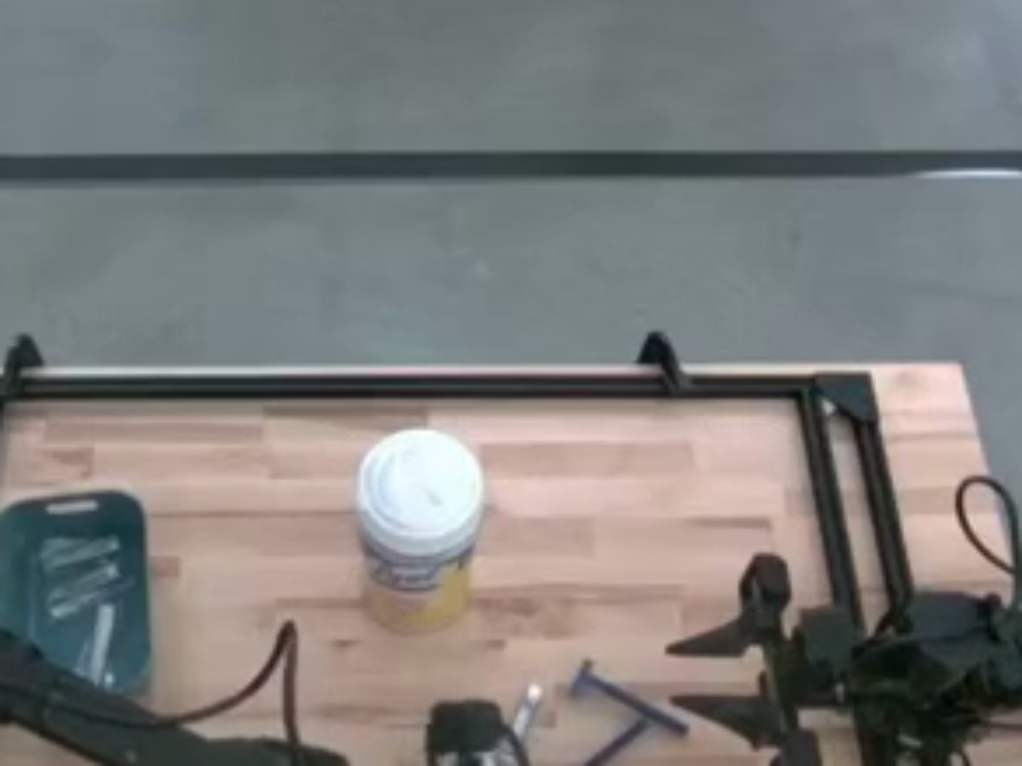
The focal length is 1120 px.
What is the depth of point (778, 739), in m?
0.849
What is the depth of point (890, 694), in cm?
85.2
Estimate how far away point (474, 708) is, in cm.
78.2
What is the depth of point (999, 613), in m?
0.790
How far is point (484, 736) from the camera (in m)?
0.778
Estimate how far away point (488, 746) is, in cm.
77.6
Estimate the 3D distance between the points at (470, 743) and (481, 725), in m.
0.014
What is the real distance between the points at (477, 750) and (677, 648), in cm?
21.1
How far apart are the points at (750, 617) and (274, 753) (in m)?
0.397
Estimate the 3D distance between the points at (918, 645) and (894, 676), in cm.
6.3
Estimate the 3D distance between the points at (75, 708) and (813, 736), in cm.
52.9
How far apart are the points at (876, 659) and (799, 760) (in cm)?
10.8
